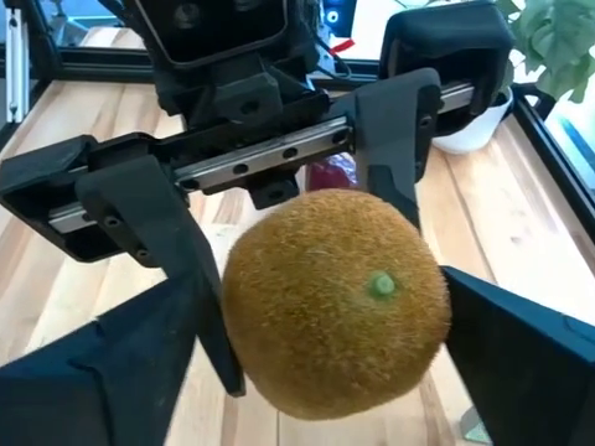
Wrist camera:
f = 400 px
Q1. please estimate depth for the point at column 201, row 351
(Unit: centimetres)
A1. The camera is 35.3 cm from the point at column 201, row 351.

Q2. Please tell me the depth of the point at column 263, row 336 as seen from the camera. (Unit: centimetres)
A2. That's 8.6 cm.

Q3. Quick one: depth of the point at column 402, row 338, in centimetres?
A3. Maybe 8.2 cm.

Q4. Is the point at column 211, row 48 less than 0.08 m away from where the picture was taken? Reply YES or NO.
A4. NO

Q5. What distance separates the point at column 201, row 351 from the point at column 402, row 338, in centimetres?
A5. 30.4 cm

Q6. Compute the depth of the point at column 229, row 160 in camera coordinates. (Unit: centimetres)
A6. The depth is 15.2 cm.

